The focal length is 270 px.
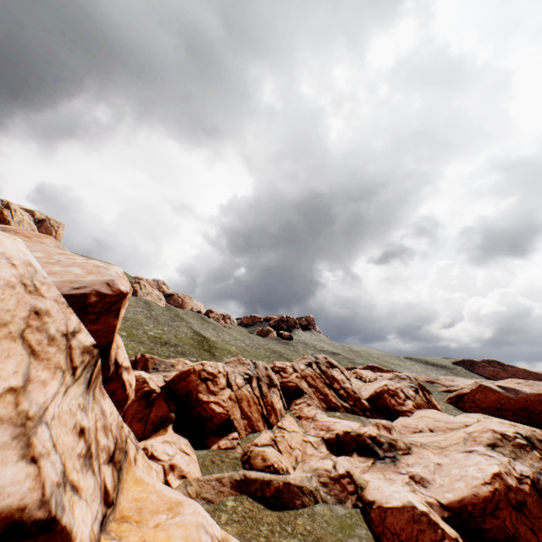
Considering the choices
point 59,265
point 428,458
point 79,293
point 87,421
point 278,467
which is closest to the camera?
point 87,421

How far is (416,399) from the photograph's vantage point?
43281mm

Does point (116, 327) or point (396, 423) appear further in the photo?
point (396, 423)

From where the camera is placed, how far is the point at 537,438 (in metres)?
24.6

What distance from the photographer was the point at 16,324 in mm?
6352

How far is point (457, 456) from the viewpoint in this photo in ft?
75.4

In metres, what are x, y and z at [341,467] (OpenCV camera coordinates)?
(5.99, 16.62, 22.97)

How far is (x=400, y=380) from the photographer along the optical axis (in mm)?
47250

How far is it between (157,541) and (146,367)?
31478mm

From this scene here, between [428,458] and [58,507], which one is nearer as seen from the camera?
[58,507]

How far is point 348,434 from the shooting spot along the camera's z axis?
27688 mm

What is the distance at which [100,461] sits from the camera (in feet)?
28.4

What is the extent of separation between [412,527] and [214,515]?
1273 cm

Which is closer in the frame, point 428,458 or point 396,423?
point 428,458

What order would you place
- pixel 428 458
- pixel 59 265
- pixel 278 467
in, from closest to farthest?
pixel 59 265 < pixel 278 467 < pixel 428 458

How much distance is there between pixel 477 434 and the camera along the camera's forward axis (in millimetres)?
24938

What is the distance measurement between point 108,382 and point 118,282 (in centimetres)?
509

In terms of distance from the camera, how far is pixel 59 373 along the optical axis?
704cm

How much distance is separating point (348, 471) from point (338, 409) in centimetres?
1774

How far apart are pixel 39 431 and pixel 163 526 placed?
5867mm

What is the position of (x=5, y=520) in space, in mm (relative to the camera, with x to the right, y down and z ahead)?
(-4665, 4382, 4762)

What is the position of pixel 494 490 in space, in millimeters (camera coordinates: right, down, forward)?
(14552, 14331, 17672)

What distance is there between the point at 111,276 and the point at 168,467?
16186mm
